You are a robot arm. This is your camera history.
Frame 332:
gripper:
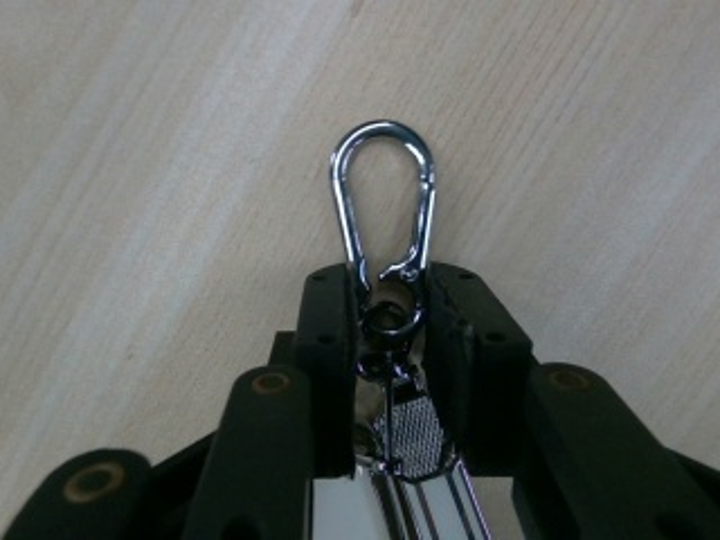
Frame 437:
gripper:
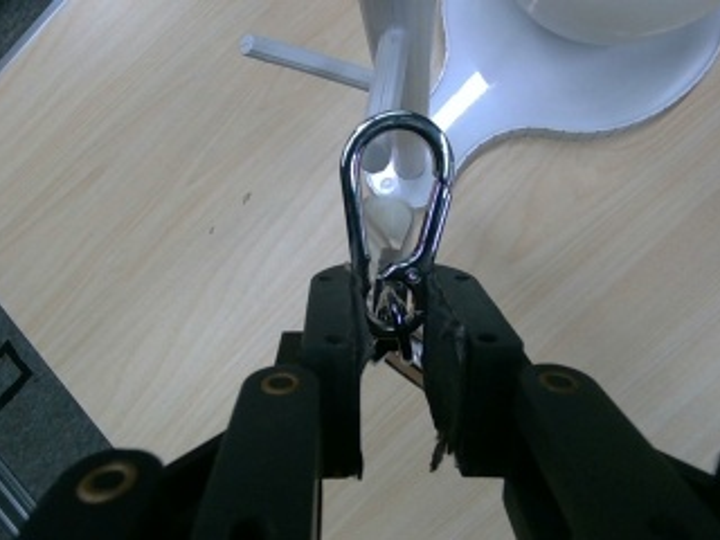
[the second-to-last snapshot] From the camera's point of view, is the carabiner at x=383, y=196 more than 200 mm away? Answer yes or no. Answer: no
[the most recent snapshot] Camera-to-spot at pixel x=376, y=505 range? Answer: Looks like 313 mm.
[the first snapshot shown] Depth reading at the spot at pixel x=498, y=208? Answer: 108 mm from the camera.
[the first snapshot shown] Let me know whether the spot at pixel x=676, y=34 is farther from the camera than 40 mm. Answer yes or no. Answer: yes
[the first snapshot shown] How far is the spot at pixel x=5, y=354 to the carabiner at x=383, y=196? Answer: It's about 95 mm.
